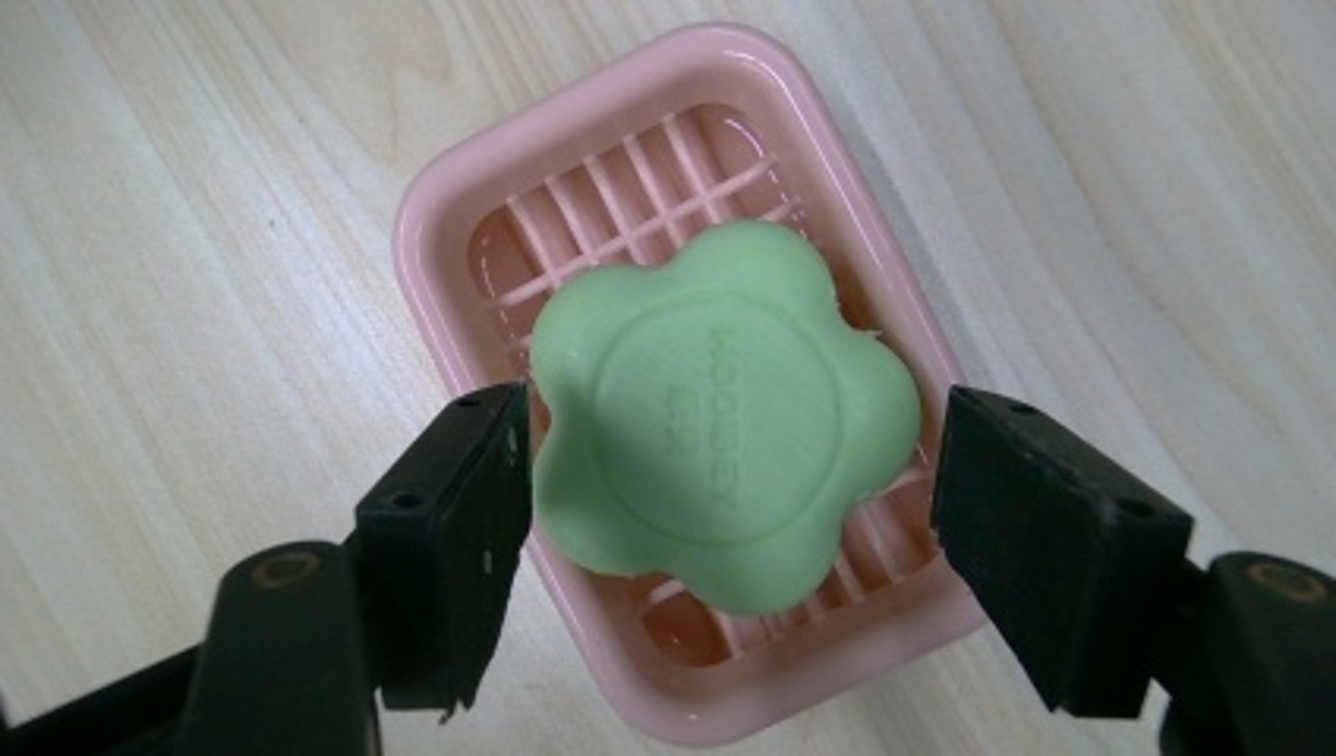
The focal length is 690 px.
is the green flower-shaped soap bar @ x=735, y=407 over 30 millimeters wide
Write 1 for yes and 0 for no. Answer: 1
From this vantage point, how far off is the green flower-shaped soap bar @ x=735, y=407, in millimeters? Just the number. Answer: 106
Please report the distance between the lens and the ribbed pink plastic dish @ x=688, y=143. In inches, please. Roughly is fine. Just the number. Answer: 5
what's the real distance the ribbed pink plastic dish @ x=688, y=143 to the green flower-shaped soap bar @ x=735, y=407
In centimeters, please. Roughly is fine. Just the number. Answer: 6
